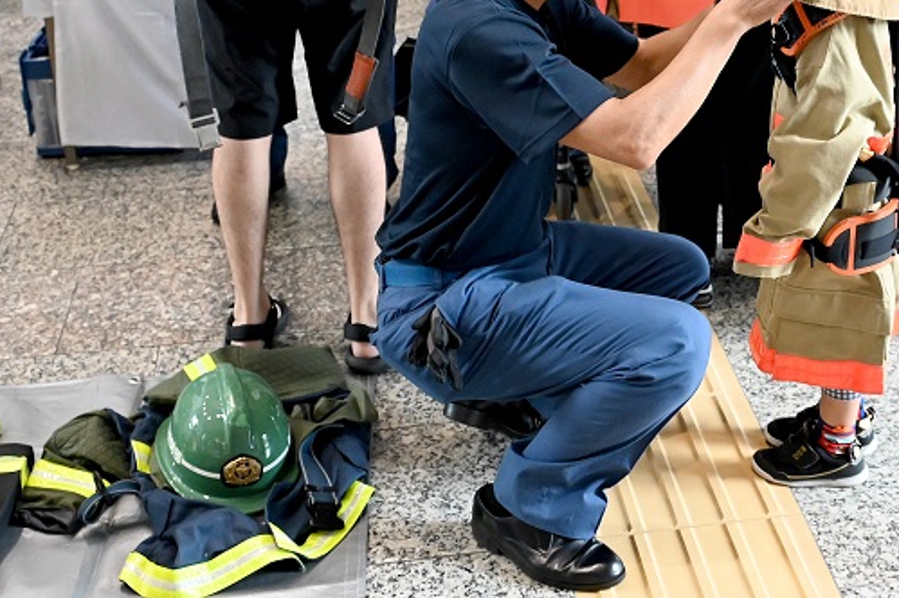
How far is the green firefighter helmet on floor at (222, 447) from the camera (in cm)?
284.2
